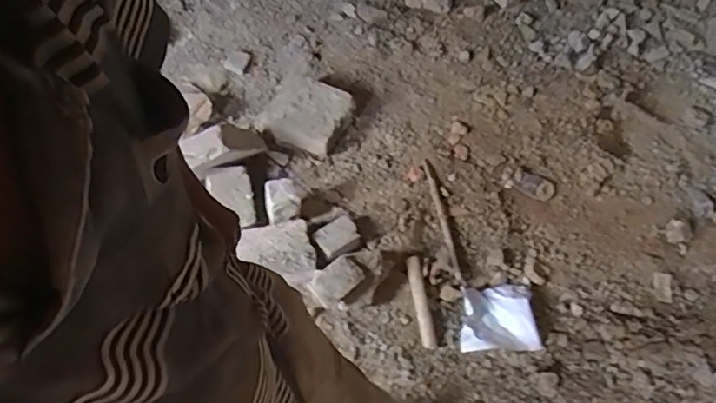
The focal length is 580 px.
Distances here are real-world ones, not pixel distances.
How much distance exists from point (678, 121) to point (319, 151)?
105.2cm

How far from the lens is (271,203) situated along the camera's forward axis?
1409mm

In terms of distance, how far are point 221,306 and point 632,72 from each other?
5.596ft

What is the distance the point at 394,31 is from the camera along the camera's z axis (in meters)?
1.802

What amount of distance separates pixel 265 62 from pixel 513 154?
0.776 m

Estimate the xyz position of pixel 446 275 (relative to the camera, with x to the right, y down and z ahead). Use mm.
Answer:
(212, 179, 1391)

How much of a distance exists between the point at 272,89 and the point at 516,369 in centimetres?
100.8

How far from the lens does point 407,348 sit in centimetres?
132.5

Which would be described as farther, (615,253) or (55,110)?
(615,253)

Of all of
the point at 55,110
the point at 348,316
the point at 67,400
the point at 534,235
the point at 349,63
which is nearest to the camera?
the point at 55,110

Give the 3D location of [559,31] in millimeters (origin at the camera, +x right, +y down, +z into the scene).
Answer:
(639, -539, 1834)

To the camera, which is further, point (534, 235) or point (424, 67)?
point (424, 67)

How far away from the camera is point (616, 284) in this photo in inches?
55.94

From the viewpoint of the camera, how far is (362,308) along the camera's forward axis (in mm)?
1358

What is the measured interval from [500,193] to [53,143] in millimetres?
1408

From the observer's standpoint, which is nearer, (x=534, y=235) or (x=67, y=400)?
(x=67, y=400)

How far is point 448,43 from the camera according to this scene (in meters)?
1.789

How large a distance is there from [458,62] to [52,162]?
5.434 feet

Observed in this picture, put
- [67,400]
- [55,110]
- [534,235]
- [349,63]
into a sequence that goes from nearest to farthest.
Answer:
[55,110] → [67,400] → [534,235] → [349,63]

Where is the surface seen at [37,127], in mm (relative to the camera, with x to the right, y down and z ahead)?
(-122, -28, 220)

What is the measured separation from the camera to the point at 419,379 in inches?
50.83

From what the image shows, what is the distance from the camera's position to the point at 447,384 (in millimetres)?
1287

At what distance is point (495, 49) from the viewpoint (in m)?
1.796
